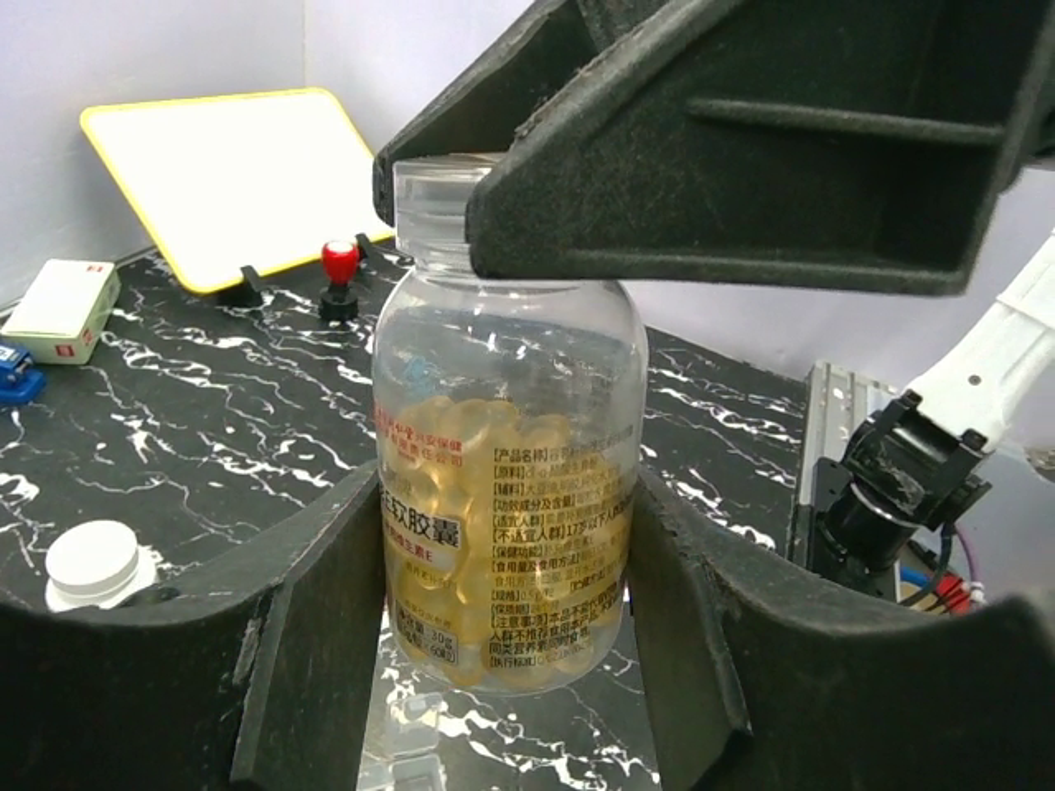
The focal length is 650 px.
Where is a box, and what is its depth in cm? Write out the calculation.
Location: (60, 317)
Edge pixels: (31, 284), (101, 330)
Apparent size = √((101 − 31)² + (330 − 284)²) = 84 px
Physical size ≈ 6.9 cm
Distance from the camera = focal length × physical size / apparent size = 650 × 6.9 / 84 = 53.4 cm
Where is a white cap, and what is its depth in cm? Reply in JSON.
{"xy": [96, 564], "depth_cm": 31.5}
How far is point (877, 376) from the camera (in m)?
0.76
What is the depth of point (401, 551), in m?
0.12
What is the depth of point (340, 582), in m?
0.10
